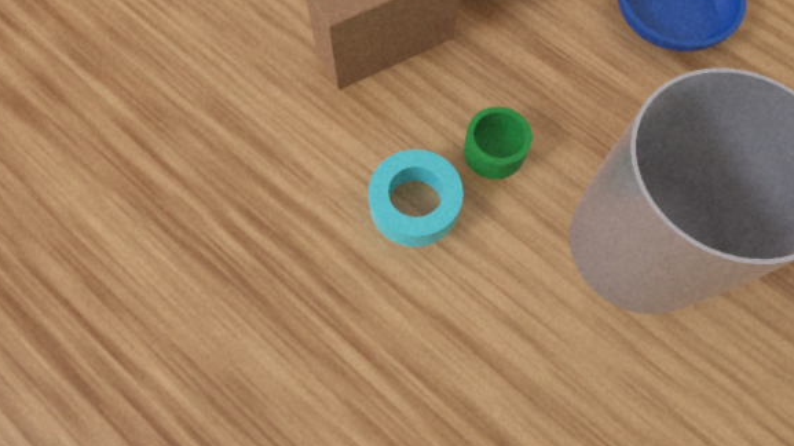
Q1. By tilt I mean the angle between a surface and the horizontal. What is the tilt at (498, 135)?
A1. 1°

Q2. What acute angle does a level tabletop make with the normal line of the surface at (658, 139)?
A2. 2°

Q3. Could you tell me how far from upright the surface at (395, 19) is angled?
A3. 0°

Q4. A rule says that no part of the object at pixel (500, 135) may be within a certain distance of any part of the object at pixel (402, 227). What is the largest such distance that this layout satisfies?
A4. 1.5 cm

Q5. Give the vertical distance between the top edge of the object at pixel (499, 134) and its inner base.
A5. 1.7 cm

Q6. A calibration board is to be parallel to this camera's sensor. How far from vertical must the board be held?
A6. 69°

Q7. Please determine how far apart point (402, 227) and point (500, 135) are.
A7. 9.3 cm

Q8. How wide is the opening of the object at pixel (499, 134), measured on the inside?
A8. 3.1 cm

